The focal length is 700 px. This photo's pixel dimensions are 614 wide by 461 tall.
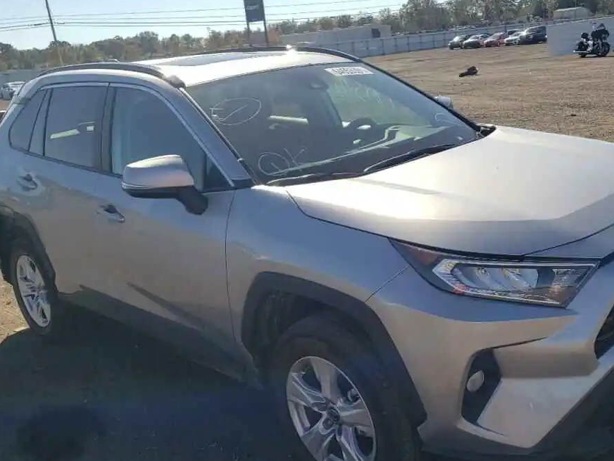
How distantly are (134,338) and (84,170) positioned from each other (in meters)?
1.08

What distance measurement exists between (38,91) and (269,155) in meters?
2.36

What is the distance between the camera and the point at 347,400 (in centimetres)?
289

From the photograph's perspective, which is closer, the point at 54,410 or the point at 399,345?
the point at 399,345

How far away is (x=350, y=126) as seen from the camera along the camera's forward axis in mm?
3890

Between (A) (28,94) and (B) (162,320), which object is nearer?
(B) (162,320)

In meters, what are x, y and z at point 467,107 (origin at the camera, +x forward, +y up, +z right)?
(16.70, 2.97, 3.86)

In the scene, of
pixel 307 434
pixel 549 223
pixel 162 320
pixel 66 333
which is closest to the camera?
pixel 549 223

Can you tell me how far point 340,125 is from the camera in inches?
153

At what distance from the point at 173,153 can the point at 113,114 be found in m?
0.70

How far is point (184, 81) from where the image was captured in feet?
12.2

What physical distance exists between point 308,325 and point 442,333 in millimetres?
645

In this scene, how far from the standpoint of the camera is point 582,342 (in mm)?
2340

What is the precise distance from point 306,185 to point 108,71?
1804mm

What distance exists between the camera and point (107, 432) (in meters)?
3.93

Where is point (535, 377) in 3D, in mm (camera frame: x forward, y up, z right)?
(2382, -507, 788)

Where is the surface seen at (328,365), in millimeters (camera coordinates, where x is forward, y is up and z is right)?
(2877, -550, 91)

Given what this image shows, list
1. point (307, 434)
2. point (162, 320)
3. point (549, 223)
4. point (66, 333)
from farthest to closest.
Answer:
point (66, 333) > point (162, 320) > point (307, 434) > point (549, 223)

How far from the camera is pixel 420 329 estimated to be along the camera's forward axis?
2462 mm

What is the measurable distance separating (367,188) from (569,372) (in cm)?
112

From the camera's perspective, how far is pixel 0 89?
189ft

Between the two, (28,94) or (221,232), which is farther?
(28,94)

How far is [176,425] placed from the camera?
3887 mm
